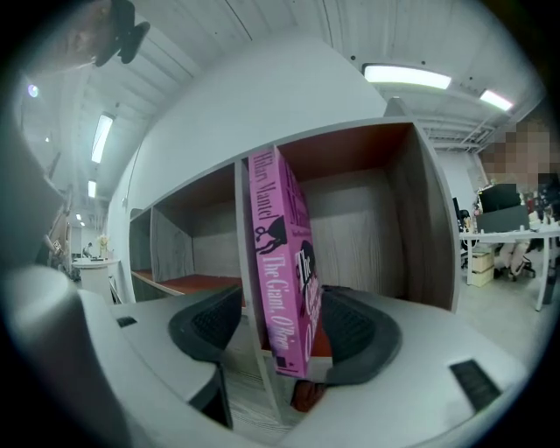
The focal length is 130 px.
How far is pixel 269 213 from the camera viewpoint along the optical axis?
115 mm

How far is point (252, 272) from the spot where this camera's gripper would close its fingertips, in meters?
0.060

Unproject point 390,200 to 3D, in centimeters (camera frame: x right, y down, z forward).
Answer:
(21.8, -3.8, 21.6)

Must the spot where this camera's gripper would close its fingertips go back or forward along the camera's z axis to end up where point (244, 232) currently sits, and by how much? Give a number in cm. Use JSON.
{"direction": "forward", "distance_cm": 5.5}

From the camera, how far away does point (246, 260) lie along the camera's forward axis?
0.514 ft

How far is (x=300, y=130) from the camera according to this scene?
29.8 centimetres

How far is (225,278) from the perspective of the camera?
0.307m

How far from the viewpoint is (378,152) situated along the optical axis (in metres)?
0.178

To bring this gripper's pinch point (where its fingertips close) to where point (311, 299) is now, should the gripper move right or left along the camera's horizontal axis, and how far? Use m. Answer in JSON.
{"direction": "right", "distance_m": 0.048}

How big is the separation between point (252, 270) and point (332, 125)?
211 mm

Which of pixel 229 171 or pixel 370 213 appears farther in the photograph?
pixel 370 213

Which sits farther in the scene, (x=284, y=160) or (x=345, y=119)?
(x=345, y=119)

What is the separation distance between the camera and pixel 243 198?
0.558ft

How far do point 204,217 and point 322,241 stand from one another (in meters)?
0.344

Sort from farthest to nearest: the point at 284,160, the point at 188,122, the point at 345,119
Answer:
1. the point at 188,122
2. the point at 345,119
3. the point at 284,160

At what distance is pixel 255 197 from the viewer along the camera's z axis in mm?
122

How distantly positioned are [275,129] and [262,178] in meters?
0.291

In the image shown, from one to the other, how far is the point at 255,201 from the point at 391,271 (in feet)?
0.911

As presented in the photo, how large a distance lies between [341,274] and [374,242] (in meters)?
0.088

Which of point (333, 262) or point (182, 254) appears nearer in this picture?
point (333, 262)

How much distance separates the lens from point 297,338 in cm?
9.3

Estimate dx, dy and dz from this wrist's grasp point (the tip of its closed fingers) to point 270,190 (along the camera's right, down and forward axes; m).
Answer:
(-0.002, -0.080, 0.011)

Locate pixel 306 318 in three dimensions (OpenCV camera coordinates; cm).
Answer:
(2.8, 10.7, 12.3)

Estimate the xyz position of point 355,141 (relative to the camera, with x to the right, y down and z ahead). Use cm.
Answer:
(10.6, -11.1, 15.6)

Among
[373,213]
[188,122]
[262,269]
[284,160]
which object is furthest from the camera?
[188,122]

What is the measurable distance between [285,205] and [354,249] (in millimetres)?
192

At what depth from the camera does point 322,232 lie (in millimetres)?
256
